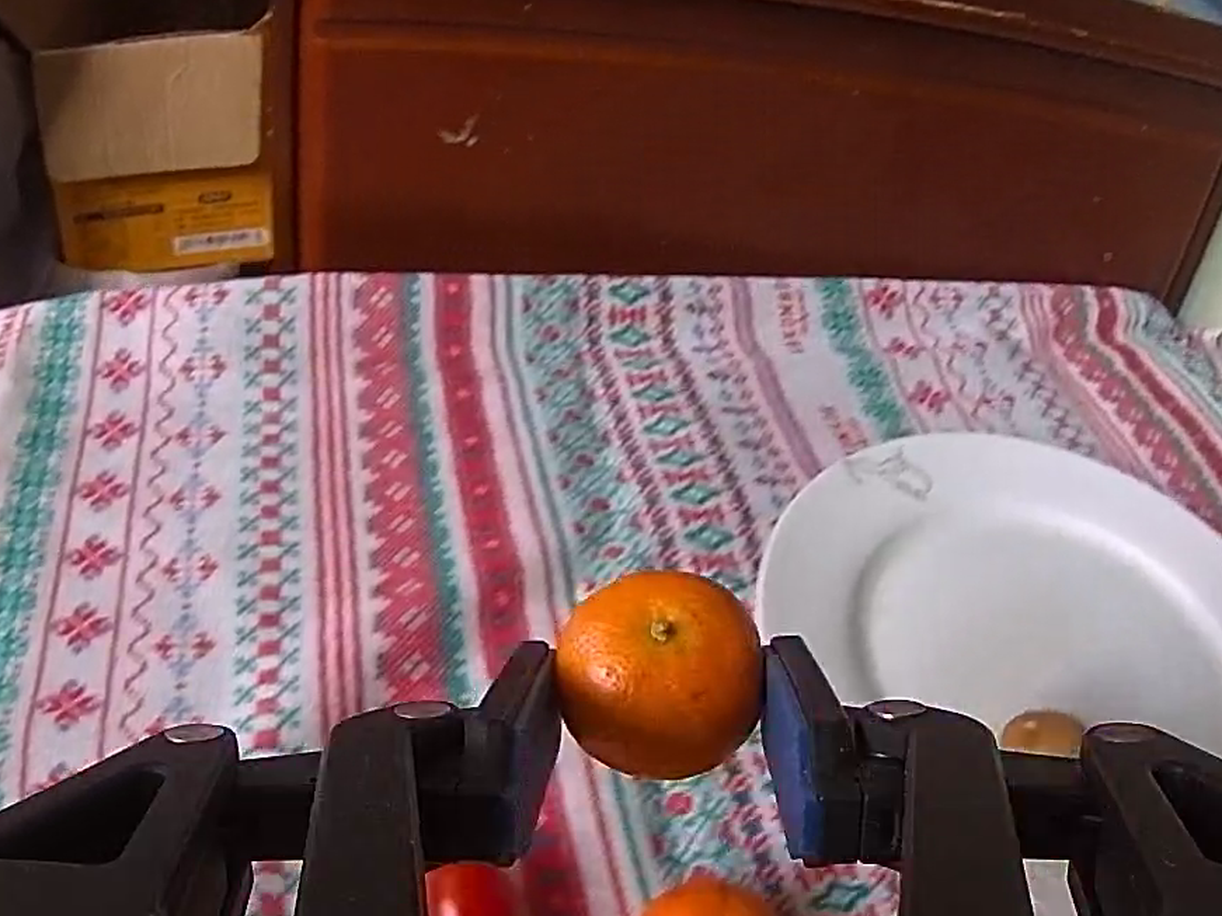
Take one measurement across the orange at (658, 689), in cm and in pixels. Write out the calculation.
True size ≈ 2.9 cm
Endpoints: (658, 571), (658, 777)
Size in pixels = 777 - 571 = 206 px
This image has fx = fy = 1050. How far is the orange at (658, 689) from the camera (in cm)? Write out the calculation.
Distance from the camera = focal length · true size / size in pixels = 1050 · 2.9 / 206 = 14.8 cm
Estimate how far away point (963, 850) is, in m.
0.08
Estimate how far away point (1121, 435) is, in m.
0.42
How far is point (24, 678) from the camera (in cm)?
24.3
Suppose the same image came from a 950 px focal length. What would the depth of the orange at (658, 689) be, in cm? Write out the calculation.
Distance from the camera = focal length · true size / size in pixels = 950 · 2.9 / 206 = 13.4 cm
